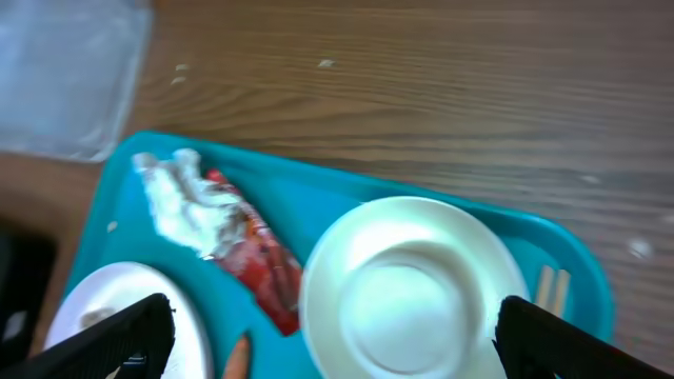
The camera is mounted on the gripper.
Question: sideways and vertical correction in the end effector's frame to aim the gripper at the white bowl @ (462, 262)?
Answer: Right: 6.6 centimeters, then down: 3.7 centimeters

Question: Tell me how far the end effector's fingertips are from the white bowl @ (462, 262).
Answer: Approx. 10.5 centimeters

